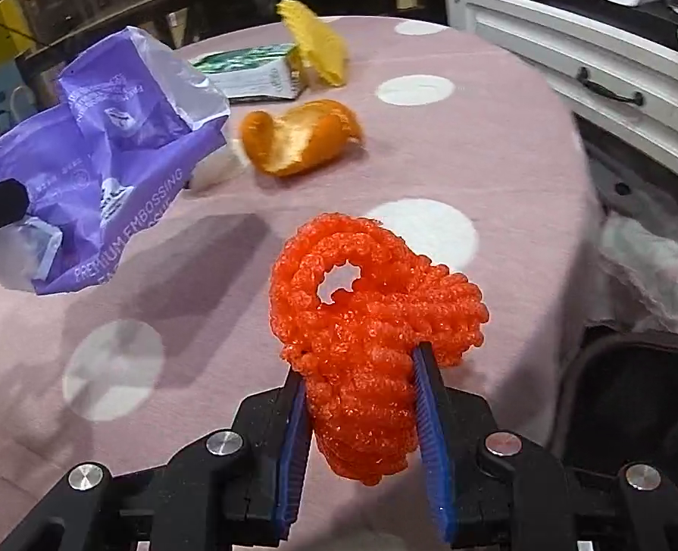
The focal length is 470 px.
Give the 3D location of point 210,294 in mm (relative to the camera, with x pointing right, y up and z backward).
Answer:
(-72, -11, -255)

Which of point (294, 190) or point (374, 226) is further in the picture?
point (294, 190)

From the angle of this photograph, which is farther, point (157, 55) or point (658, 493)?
point (157, 55)

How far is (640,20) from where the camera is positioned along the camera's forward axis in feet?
1.292

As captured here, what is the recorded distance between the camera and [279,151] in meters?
0.306

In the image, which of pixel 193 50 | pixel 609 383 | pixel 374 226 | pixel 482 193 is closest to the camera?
pixel 374 226

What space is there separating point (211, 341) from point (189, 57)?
563mm

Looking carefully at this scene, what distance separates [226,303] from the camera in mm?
247

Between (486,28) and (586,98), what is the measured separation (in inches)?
9.00

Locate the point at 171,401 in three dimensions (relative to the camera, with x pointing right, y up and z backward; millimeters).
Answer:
(-80, -61, -208)

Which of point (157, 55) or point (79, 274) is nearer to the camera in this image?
point (79, 274)

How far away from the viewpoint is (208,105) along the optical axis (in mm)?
202

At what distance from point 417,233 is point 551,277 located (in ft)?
0.255

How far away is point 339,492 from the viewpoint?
0.165 metres

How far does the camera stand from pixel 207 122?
199mm

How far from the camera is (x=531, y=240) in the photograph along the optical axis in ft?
0.767

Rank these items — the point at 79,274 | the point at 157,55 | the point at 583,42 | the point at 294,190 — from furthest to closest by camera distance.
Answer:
the point at 583,42
the point at 294,190
the point at 157,55
the point at 79,274

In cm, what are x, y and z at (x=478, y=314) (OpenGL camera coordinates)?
(3.8, -1.1, -12.2)

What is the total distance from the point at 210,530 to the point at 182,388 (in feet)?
0.538

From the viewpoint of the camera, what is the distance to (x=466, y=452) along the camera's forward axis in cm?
7.9

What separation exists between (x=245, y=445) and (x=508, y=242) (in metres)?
0.196

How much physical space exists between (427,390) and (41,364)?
0.818ft

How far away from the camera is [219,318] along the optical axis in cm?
24.1
